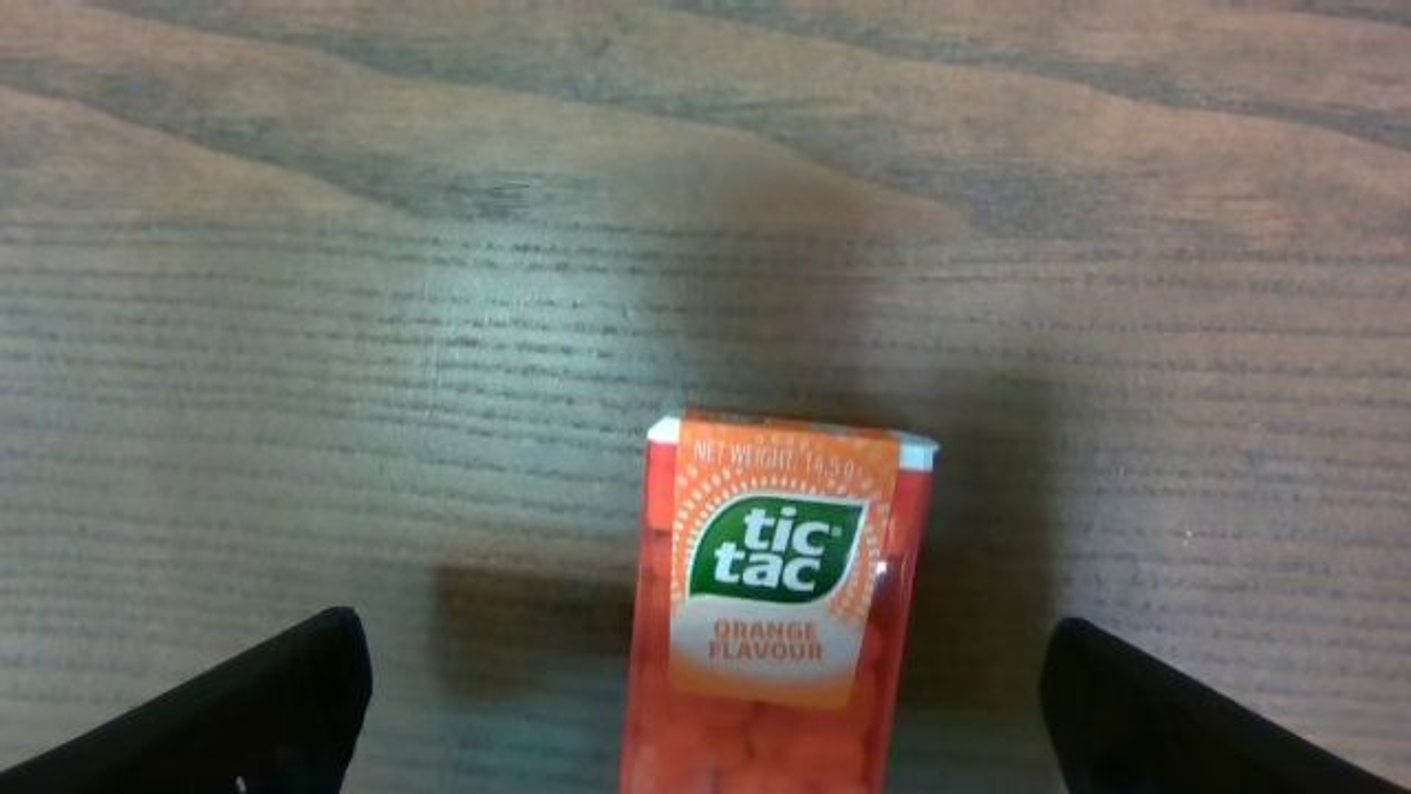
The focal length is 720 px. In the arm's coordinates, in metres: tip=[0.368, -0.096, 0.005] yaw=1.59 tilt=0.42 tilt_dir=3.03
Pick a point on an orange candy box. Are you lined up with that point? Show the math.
Orange candy box: pixel (777, 607)
Where the gripper would land: (691, 663)
Error right in the image: about 0.010 m
Error up in the image: about 0.009 m
Image right, in the arm's axes = (cos(yaw), sin(yaw)) = (cos(1.59), sin(1.59)) = (-0.019, 1.000)
Image up, in the arm's axes = (-sin(yaw), cos(yaw)) = (-1.000, -0.019)
Move = error right * image right + error up * image up = 0.010 * (-0.019, 1.000) + 0.009 * (-1.000, -0.019) = (-0.009, 0.010) m
New position = tip + move = (0.368, -0.096) + (-0.009, 0.010) = (0.359, -0.086) m
Distance to move = sqrt((-0.009)^2 + 0.010^2) = 0.013 m
Lined up (within 0.02 m)? 0.013 < 0.02, so yes
